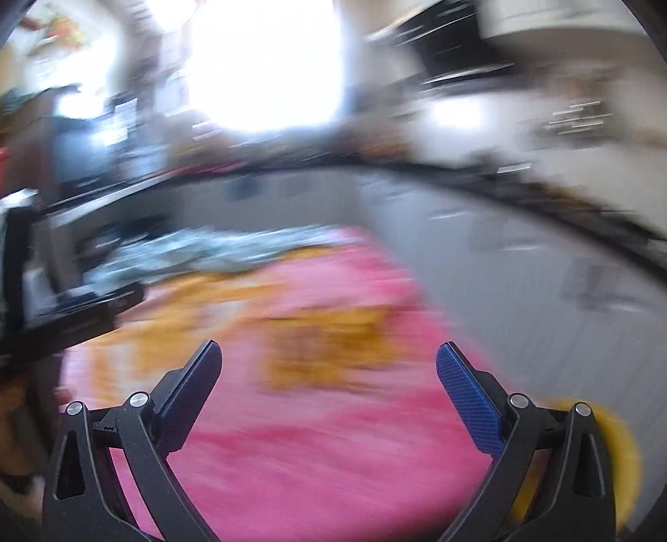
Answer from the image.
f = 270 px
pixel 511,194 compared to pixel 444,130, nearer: pixel 511,194
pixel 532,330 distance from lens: 677 millimeters
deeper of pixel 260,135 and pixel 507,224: pixel 260,135
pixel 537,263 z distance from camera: 643 millimeters
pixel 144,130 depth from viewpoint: 1324 millimeters
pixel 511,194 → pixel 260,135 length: 1491 millimeters
